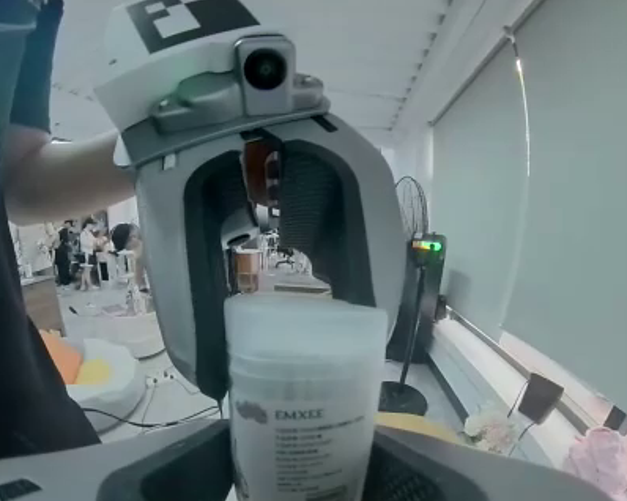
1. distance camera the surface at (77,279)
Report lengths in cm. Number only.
365.3
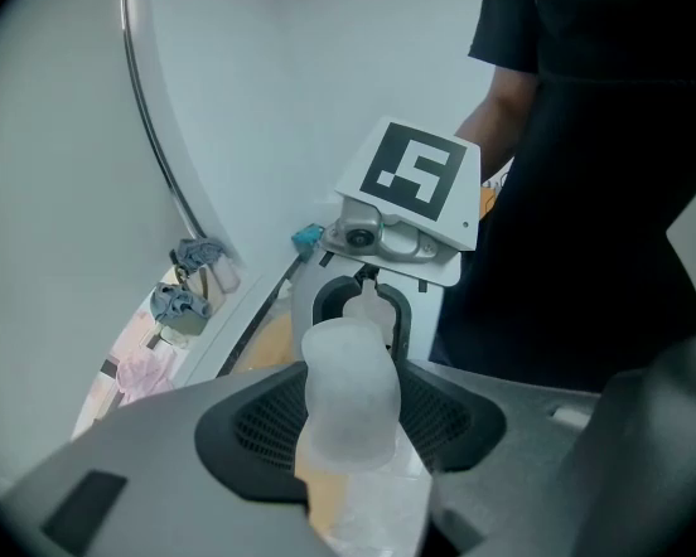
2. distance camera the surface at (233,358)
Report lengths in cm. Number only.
112.2
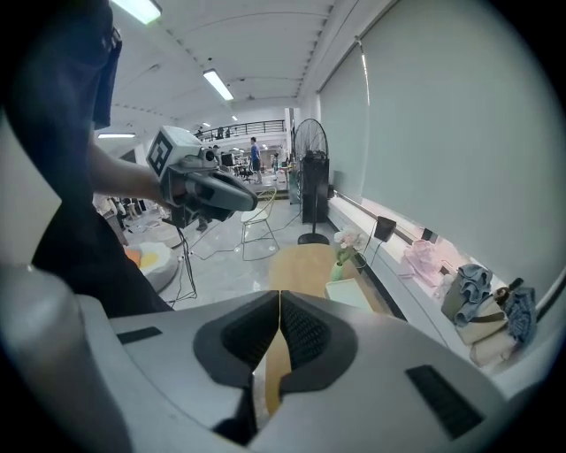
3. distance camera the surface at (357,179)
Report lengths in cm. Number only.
151.3
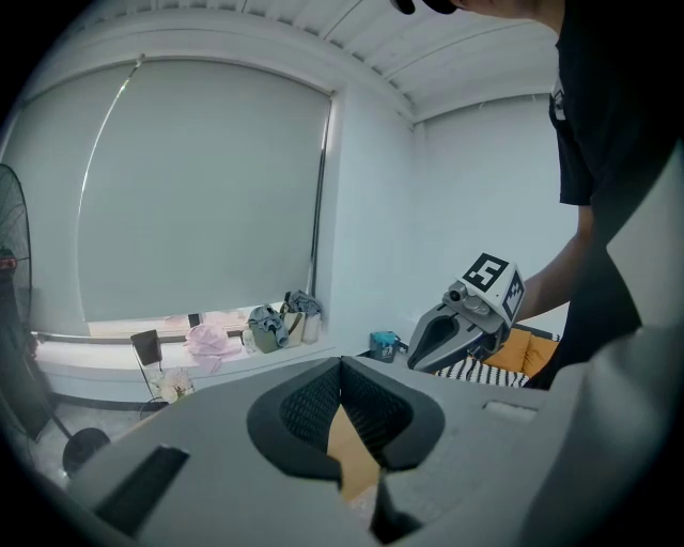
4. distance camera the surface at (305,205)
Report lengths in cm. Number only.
121.7
